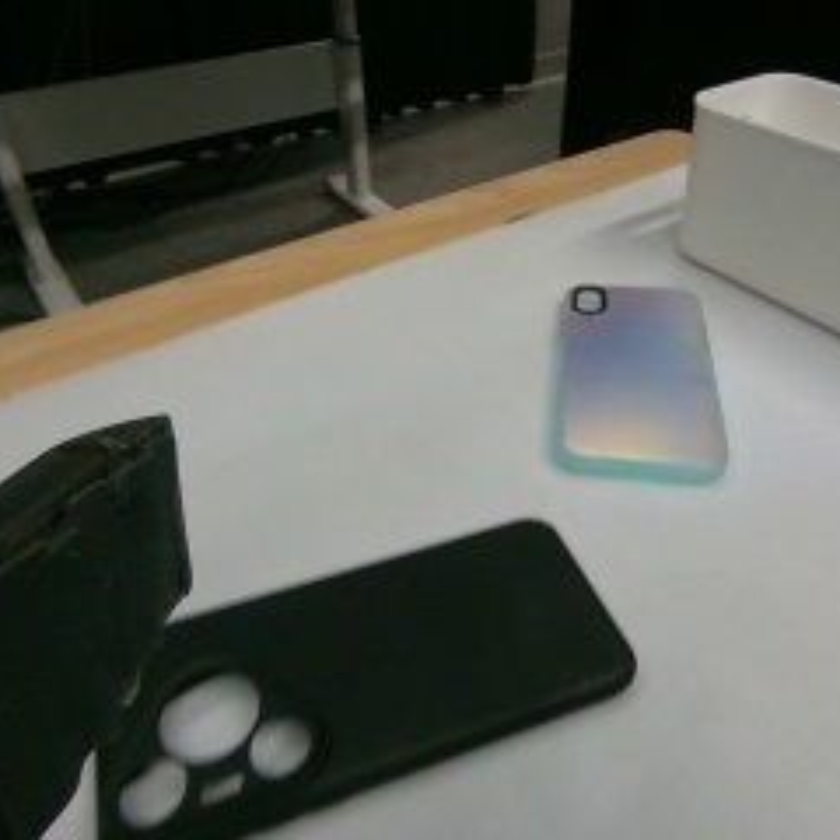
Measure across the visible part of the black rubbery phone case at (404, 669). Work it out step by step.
True span ≈ 15.9 cm
Edge pixels: (99, 761), (602, 610)
Apparent span = sqrt((602 - 99)^2 + (761 - 610)^2) = 525 px
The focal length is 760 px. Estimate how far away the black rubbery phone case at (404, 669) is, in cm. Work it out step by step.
Depth = focal length * true span / apparent span = 760 * 15.9 / 525 = 23.0 cm
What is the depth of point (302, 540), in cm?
29.3
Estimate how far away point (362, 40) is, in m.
2.237
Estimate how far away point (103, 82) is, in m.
1.482
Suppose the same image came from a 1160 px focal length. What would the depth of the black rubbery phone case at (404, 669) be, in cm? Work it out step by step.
Depth = focal length * true span / apparent span = 1160 * 15.9 / 525 = 35.1 cm
